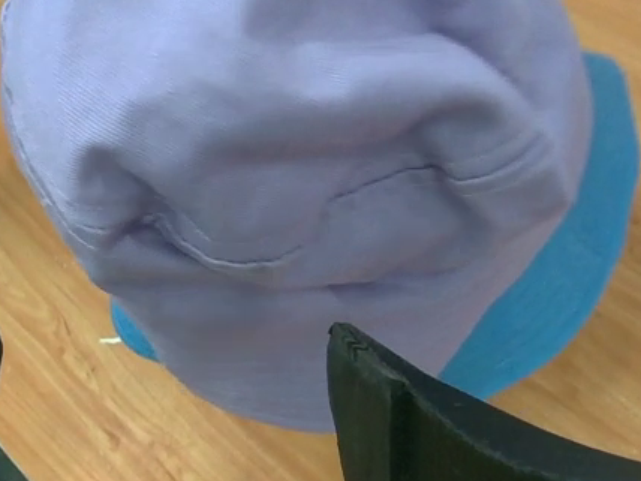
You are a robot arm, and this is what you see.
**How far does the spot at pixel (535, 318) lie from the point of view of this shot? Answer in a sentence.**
The spot at pixel (535, 318) lies at roughly 30.7 centimetres from the camera.

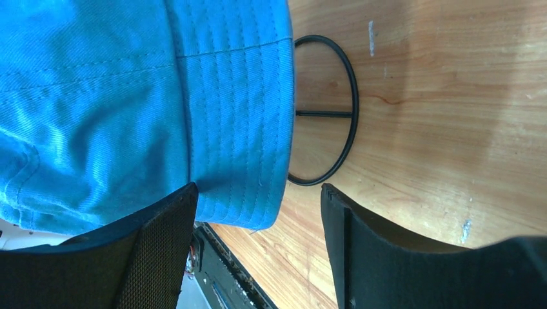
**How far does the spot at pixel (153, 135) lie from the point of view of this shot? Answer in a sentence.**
The spot at pixel (153, 135) lies at roughly 12.1 centimetres from the camera.

